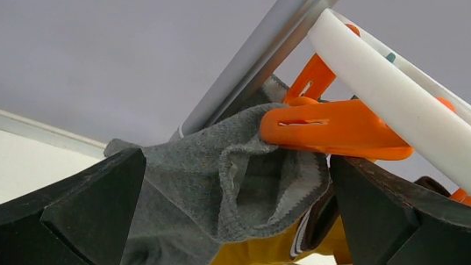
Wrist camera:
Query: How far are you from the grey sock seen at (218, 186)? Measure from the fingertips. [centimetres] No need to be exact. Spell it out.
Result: Two centimetres
